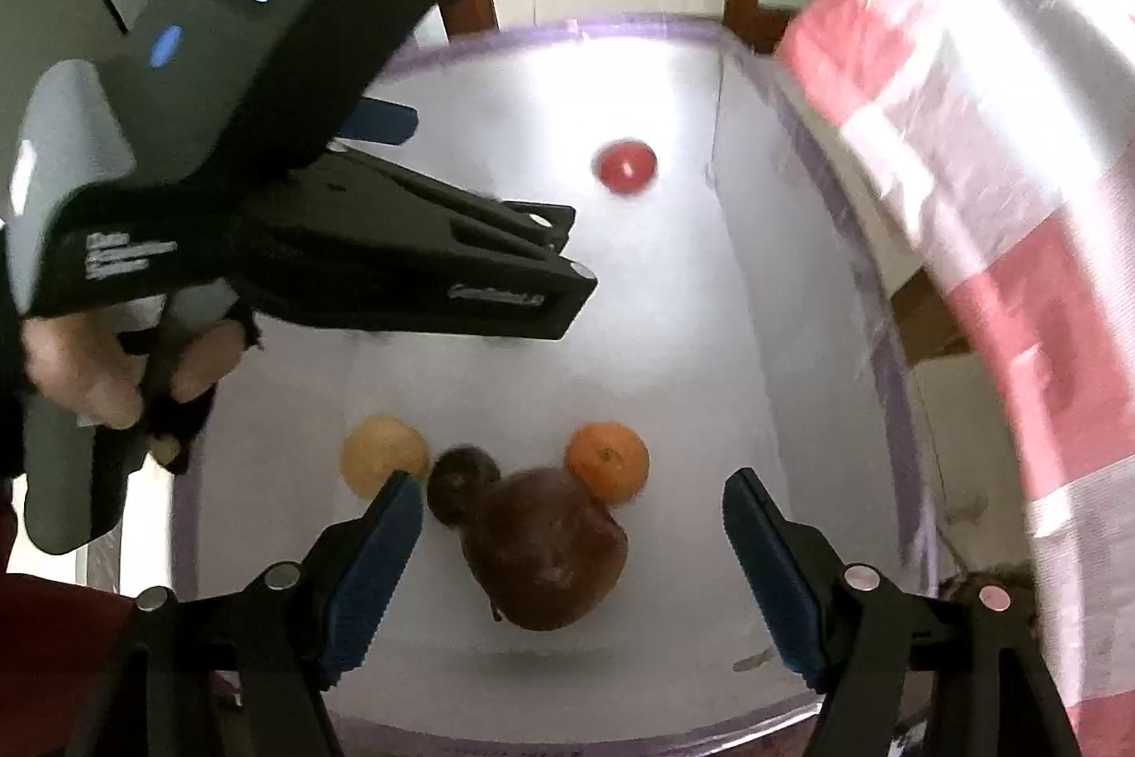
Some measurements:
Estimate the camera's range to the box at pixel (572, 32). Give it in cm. Approx. 24.0 cm
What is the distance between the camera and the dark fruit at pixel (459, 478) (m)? Approx. 0.223 m
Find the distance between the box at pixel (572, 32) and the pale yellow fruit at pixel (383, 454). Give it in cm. Approx. 24.8 cm
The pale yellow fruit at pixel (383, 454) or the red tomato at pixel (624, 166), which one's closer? The pale yellow fruit
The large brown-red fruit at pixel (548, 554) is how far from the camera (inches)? Approx. 7.1 in
